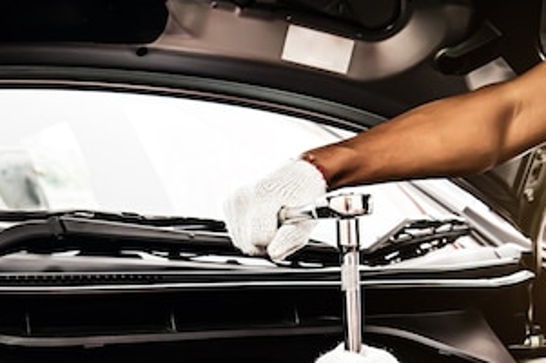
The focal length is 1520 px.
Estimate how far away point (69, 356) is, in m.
1.672
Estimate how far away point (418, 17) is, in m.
1.890
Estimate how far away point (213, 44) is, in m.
1.876
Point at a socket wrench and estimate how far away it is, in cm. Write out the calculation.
Location: (345, 247)
Opposite edges: (329, 196), (360, 349)
Apparent size = √((360 - 329)² + (349 - 196)²) = 156 px
True size ≈ 15.0 cm
Distance from the camera = focal length · true size / apparent size = 1520 · 15.0 / 156 = 146.2 cm
